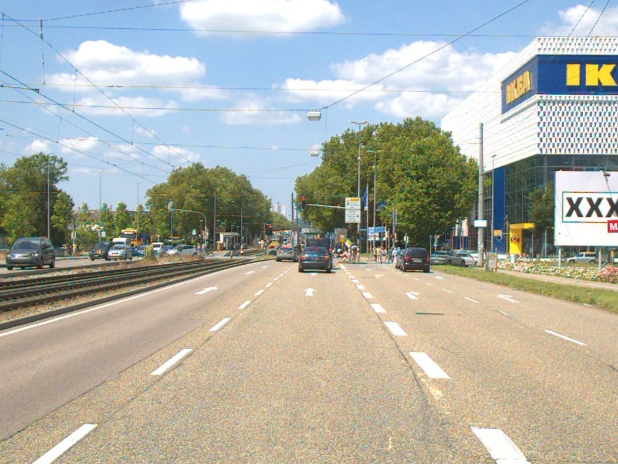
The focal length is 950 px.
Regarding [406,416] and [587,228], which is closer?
[406,416]

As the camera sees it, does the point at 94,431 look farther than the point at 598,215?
No

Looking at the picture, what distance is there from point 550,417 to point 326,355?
5.15 metres

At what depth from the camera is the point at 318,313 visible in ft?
70.0

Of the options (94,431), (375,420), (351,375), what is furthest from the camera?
(351,375)

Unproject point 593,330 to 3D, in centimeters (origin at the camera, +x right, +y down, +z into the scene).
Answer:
(572, 190, 1880)

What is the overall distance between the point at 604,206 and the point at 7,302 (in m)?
40.7

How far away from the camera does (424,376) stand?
1111cm

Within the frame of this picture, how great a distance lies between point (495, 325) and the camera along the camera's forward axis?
19377mm

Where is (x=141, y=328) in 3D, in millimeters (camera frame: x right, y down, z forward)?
(-3013, 1668, 17202)

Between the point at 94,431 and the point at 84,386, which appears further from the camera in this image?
the point at 84,386

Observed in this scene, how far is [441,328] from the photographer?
18.3 meters

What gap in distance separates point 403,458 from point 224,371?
499cm

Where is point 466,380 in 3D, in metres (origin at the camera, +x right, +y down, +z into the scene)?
(1.82, 1.64, 10.86)

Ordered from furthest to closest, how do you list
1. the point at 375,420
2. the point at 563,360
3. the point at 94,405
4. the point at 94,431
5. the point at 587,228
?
1. the point at 587,228
2. the point at 563,360
3. the point at 94,405
4. the point at 375,420
5. the point at 94,431

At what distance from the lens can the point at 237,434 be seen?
7689 mm

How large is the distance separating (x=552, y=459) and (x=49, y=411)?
4517 mm

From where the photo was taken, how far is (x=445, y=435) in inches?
302

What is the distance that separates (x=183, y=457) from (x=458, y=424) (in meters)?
2.61

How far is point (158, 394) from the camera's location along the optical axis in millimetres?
9641

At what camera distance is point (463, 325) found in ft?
63.0

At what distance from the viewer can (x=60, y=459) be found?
6.80 meters

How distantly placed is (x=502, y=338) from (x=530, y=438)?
29.8ft
